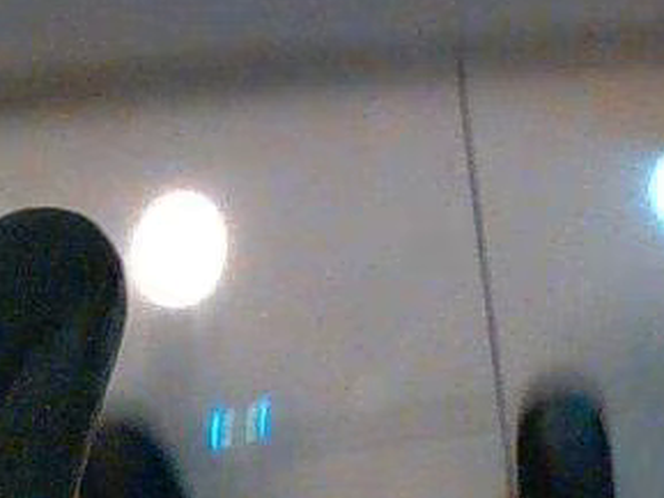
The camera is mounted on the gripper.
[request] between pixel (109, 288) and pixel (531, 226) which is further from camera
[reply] pixel (531, 226)
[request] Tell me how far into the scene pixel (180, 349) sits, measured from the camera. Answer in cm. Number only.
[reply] 64.8
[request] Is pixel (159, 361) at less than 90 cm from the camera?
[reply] Yes
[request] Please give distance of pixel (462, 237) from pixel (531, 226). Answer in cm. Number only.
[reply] 5.3
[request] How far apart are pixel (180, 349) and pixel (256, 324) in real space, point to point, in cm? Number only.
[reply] 5.5
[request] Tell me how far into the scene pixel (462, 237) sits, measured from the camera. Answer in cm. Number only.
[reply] 68.0
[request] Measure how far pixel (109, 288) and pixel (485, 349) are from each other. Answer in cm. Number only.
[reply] 60.0
